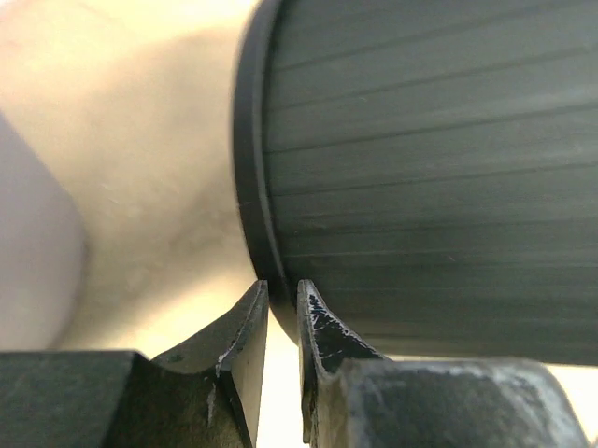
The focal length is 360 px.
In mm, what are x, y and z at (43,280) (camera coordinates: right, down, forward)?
(-181, 37, 250)

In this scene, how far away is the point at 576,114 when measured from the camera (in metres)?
0.11

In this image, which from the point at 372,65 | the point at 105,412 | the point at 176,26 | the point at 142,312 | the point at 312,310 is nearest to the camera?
the point at 105,412

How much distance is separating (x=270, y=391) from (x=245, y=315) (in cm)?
20.8

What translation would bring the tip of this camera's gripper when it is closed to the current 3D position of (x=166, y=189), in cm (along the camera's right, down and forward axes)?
(-9.9, -5.4, 13.6)

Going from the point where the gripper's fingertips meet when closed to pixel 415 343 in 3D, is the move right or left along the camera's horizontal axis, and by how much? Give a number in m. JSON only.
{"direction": "right", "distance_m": 0.049}

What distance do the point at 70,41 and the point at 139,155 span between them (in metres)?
0.10

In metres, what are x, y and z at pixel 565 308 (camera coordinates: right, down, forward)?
(0.087, 0.027, 0.119)

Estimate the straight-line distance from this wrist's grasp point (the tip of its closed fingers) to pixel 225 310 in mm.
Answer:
149

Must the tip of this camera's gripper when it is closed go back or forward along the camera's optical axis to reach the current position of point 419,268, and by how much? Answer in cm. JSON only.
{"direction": "back", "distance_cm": 2.3}

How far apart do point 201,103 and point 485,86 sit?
0.24 meters

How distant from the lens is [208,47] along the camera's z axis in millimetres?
315

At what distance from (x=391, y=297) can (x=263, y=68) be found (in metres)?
0.10

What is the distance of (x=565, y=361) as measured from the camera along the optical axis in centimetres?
12.8

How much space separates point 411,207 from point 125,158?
9.42 inches

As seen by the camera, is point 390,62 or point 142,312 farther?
point 142,312

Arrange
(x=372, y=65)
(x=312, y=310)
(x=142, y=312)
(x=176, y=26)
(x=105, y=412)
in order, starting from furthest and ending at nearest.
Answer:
(x=176, y=26) → (x=142, y=312) → (x=372, y=65) → (x=312, y=310) → (x=105, y=412)

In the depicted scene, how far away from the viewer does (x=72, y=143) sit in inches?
10.63

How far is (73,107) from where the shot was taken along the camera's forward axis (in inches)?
10.81

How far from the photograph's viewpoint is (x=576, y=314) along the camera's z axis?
11.9cm

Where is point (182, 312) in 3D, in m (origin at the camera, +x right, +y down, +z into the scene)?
(-0.091, 0.064, 0.273)

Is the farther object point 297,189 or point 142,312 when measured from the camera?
point 142,312

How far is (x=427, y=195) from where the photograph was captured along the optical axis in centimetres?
12.0

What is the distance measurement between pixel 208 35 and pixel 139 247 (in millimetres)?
194

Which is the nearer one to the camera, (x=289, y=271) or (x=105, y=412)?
(x=105, y=412)

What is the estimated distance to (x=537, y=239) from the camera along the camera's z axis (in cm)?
11.4

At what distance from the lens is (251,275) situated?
11.51 inches
